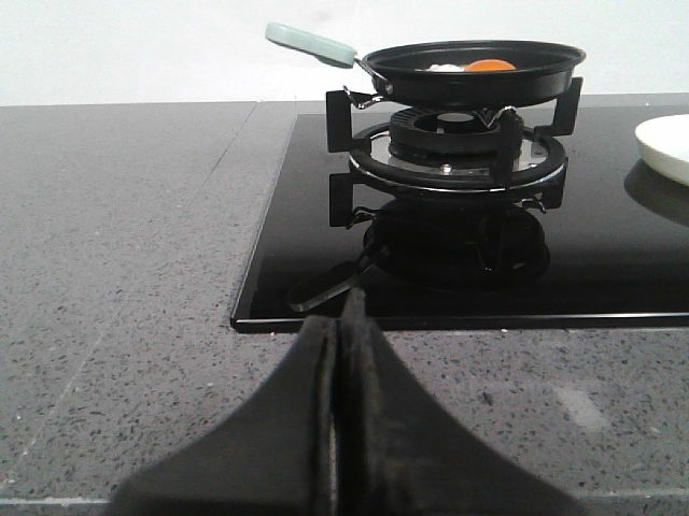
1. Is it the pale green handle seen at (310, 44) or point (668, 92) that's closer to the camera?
the pale green handle seen at (310, 44)
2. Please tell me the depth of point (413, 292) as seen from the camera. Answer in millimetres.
~266 millimetres
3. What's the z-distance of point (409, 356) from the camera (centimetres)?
~22.7 centimetres
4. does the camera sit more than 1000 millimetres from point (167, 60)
no
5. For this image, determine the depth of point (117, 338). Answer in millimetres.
~244 millimetres
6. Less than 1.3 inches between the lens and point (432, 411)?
no
